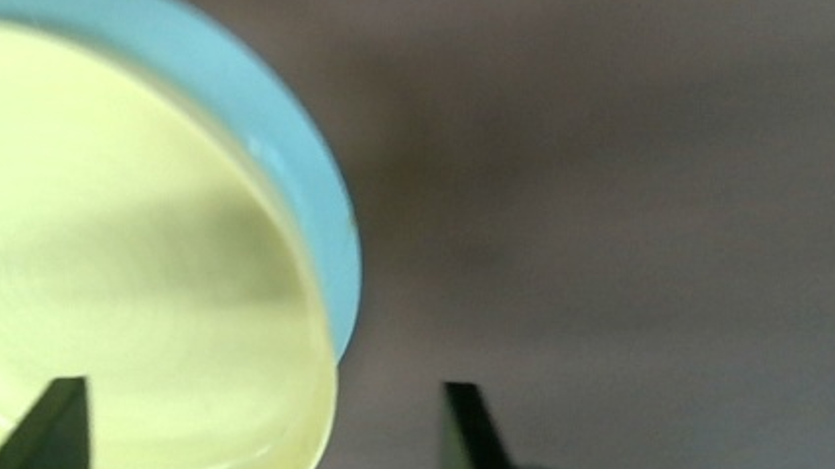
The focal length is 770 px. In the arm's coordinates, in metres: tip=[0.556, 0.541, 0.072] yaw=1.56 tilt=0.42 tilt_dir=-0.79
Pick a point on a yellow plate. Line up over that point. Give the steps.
Yellow plate: at (10, 217)
Going straight down, the gripper lands at: (350, 246)
Gap right in the picture ≈ -0.108 m
Gap up in the picture ≈ 0.001 m
Picture right, in the arm's axes = (cos(yaw), sin(yaw)) = (cos(1.56), sin(1.56)) = (0.011, 1.000)
Picture up, in the arm's axes = (-sin(yaw), cos(yaw)) = (-1.000, 0.011)
Move = gap right * picture right + gap up * picture up = -0.108 * (0.011, 1.000) + 0.001 * (-1.000, 0.011) = (-0.002, -0.108) m
New position = tip + move = (0.556, 0.541) + (-0.002, -0.108) = (0.554, 0.433) m
Distance to move = sqrt((-0.002)^2 + (-0.108)^2) = 0.108 m
Already lined up (within 0.02 m)? 0.108 >= 0.02, so no
